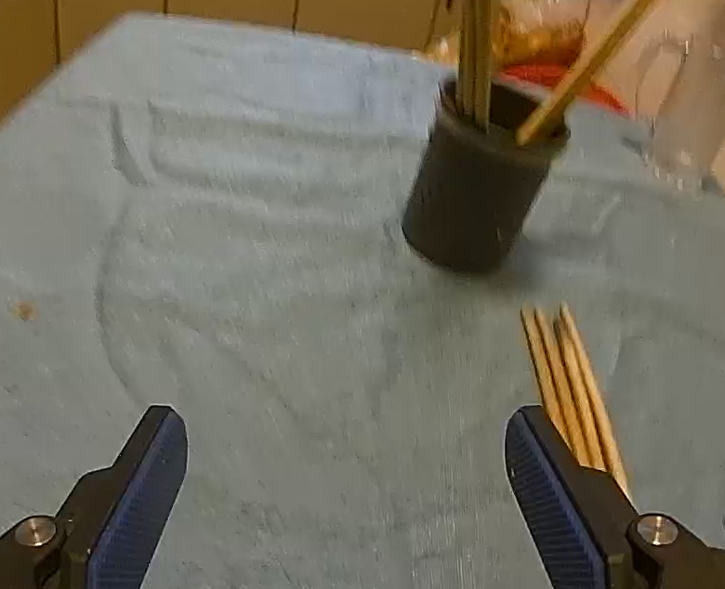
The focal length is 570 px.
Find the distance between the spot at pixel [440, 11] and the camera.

137.9 cm.

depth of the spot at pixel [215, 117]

42.8 cm or so.

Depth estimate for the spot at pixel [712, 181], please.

The spot at pixel [712, 181] sits about 56.5 cm away.

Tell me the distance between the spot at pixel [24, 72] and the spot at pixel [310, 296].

roughly 145.5 cm

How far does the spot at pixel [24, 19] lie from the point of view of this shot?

About 119.5 cm from the camera.

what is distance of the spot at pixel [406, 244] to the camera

The depth is 36.3 cm.

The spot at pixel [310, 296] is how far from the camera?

The spot at pixel [310, 296] sits about 31.5 cm away.

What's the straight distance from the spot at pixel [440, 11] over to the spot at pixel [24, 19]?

Around 112.4 cm, point to point.

